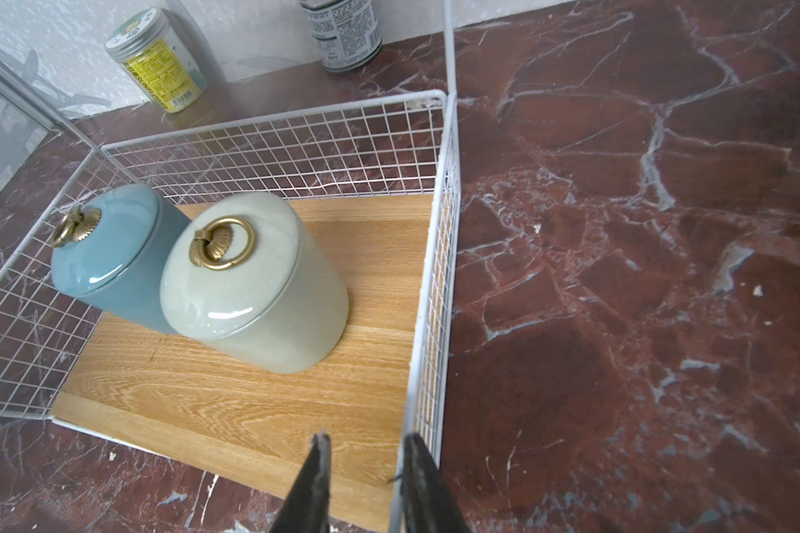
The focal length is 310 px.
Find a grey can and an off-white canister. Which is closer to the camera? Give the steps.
Grey can: pixel (337, 6), depth: about 30.8 cm
Off-white canister: pixel (253, 286), depth: about 13.7 cm
Depths: 13.7 < 30.8
Closer to the camera: off-white canister
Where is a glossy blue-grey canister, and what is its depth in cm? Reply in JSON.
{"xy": [113, 238], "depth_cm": 17.4}
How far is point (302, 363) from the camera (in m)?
0.183
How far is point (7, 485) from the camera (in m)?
0.242
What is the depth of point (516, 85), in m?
0.270
